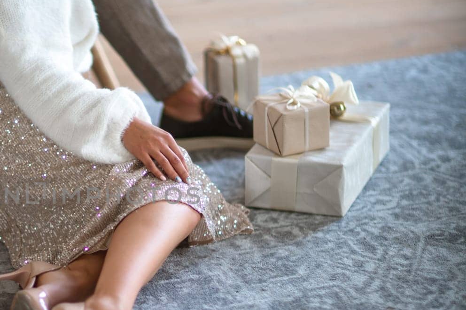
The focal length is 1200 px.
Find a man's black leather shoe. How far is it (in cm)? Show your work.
Position in the image: (212, 122)
Edges: (161, 125), (251, 119)
Span in pixels = √((251 − 161)² + (125 − 119)²) = 90 px
Actual span ≈ 24.8 cm
Depth = focal length × actual span ÷ span in pixels = 1200 × 24.8 ÷ 90 = 330.7 cm
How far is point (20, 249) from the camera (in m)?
2.741
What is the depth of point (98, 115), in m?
2.591
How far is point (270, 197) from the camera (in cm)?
292.8
